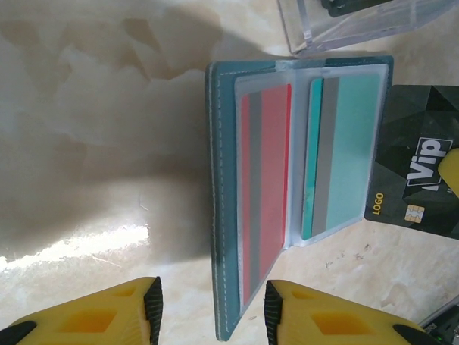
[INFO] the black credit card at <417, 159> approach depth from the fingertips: 88 millimeters
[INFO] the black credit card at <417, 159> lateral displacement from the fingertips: 116 millimeters to the right
